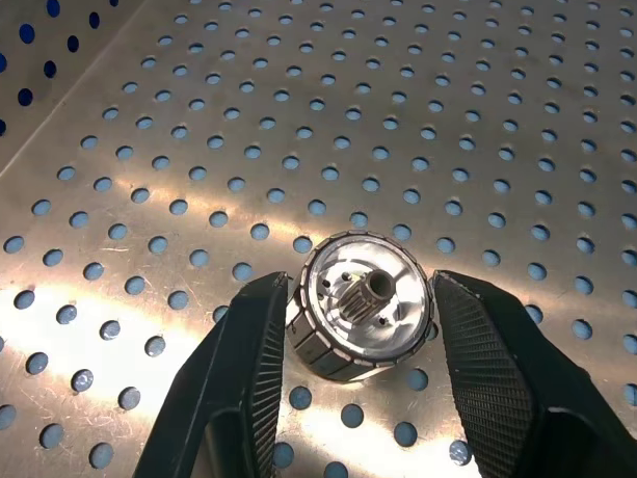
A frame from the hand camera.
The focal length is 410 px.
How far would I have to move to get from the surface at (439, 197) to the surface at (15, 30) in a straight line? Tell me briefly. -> 17.0 cm
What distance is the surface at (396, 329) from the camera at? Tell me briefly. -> Somewhere near 11.1 cm.
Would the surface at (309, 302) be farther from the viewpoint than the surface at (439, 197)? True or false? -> false
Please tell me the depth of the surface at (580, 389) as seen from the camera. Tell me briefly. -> Around 6.2 cm.
